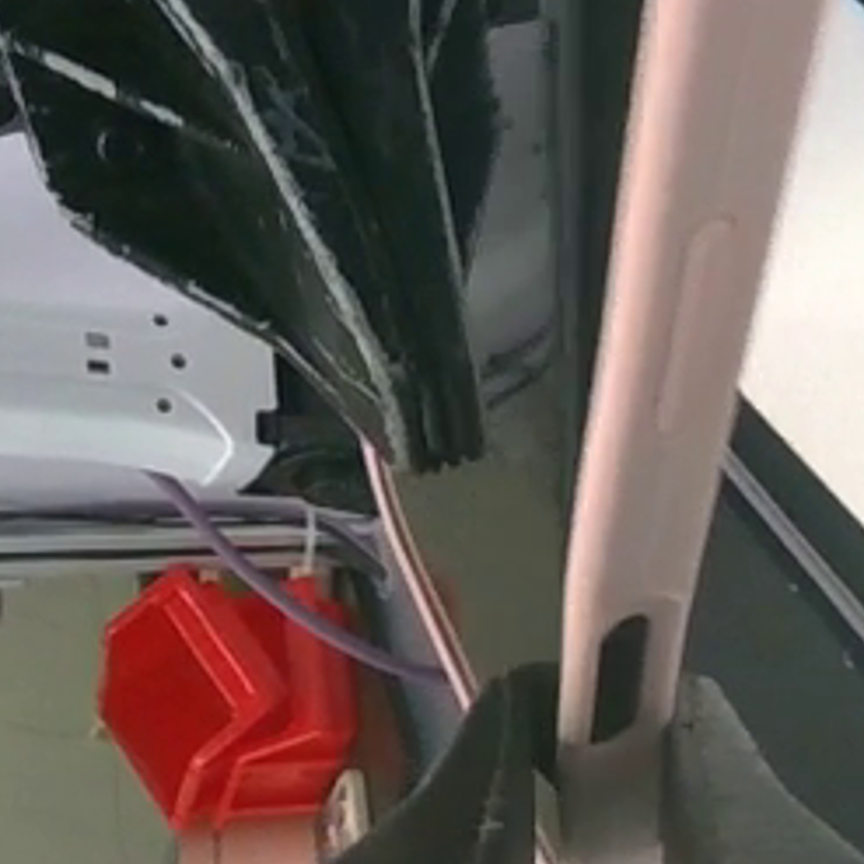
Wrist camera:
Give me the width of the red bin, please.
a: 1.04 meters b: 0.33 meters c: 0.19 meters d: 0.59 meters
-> c
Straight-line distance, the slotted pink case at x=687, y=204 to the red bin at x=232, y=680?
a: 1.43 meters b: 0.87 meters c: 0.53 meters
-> b
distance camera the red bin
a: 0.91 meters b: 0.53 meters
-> a
